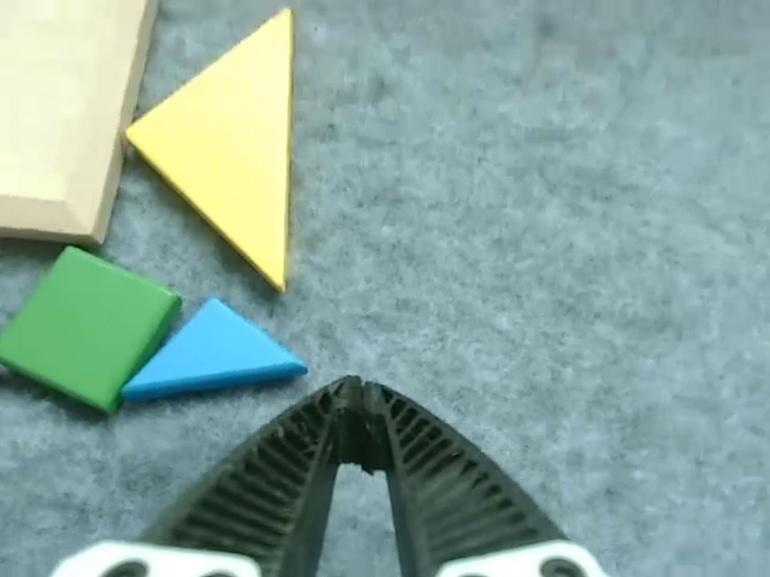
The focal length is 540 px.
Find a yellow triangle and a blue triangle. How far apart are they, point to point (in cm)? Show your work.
Yellow triangle: at (235, 158), depth: about 16.3 cm
Blue triangle: at (203, 351), depth: about 14.6 cm
Offset across the image: about 5.6 cm
Depth offset = 16.3 - 14.6 = 1.7 cm
Total distance = sqrt(offset across the image^2 + depth offset^2) = sqrt(5.6^2 + 1.7^2) = 5.9 cm
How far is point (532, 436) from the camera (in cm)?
16.0
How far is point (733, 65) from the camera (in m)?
0.21
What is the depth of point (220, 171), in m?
0.16
